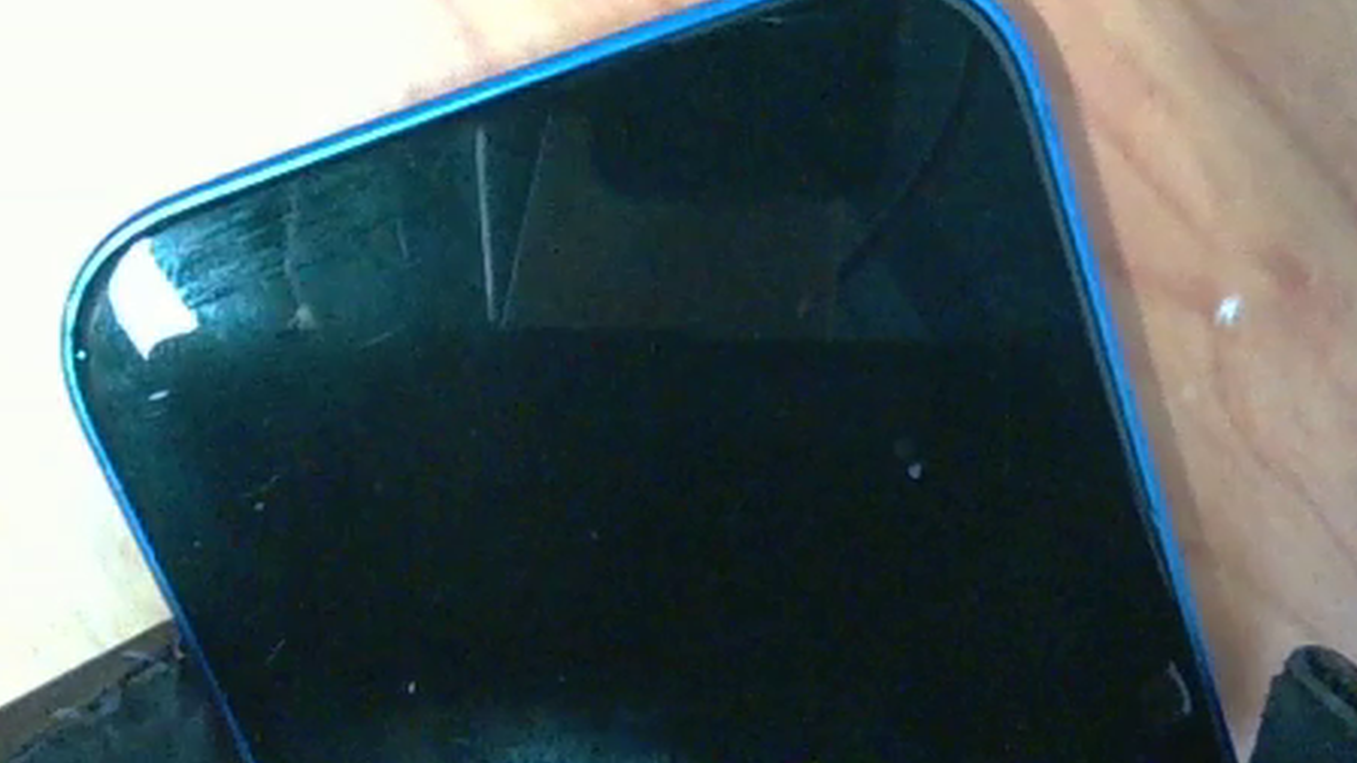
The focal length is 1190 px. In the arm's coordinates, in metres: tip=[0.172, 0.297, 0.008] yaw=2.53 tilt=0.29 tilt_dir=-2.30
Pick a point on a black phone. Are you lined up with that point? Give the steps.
Black phone: pixel (625, 449)
Going straight down, the gripper lands at: (753, 679)
Gap right in the image ≈ -0.009 m
Gap up in the image ≈ 0.020 m
Image right, in the arm's axes = (cos(yaw), sin(yaw)) = (cos(2.53), sin(2.53)) = (-0.819, 0.574)
Image up, in the arm's axes = (-sin(yaw), cos(yaw)) = (-0.574, -0.819)
Move = gap right * image right + gap up * image up = -0.009 * (-0.819, 0.574) + 0.020 * (-0.574, -0.819) = (-0.004, -0.022) m
Target = tip + move = (0.172, 0.297) + (-0.004, -0.022) = (0.168, 0.275) m
Distance to move = sqrt((-0.004)^2 + (-0.022)^2) = 0.022 m
Lined up (within 0.02 m)? 0.022 >= 0.02, so no
